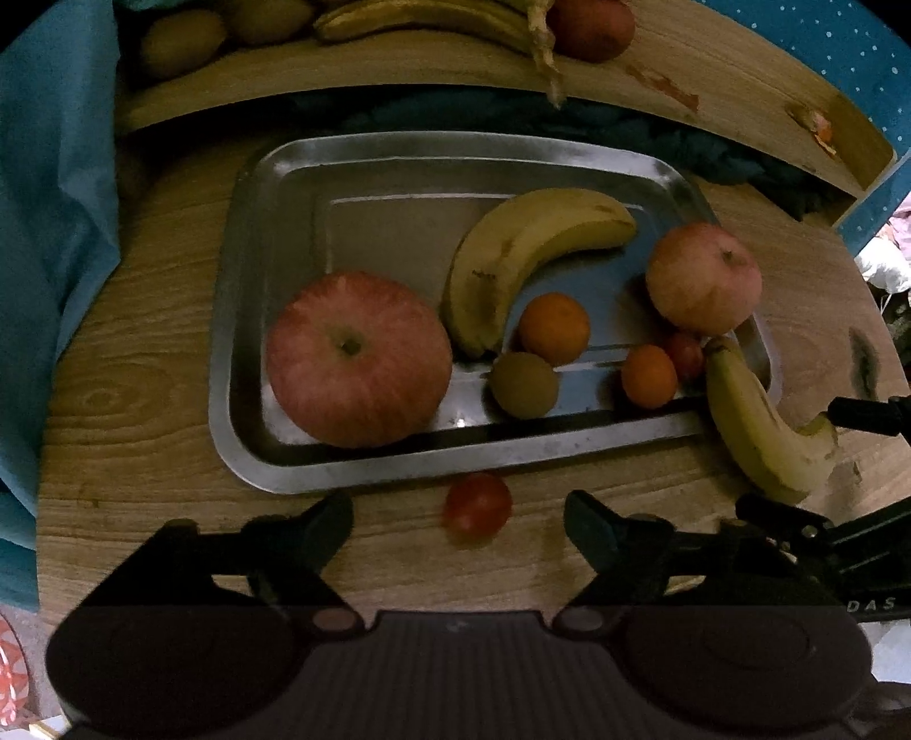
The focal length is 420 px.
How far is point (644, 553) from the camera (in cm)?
7.7
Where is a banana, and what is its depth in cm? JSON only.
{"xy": [789, 463], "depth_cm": 15.5}
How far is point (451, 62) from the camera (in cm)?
18.6
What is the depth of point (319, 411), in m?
0.125
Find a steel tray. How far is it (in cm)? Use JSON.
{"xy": [384, 204], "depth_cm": 20.5}
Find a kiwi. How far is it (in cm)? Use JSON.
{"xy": [523, 383], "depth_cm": 16.6}
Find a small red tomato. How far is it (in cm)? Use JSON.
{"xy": [479, 502], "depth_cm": 14.8}
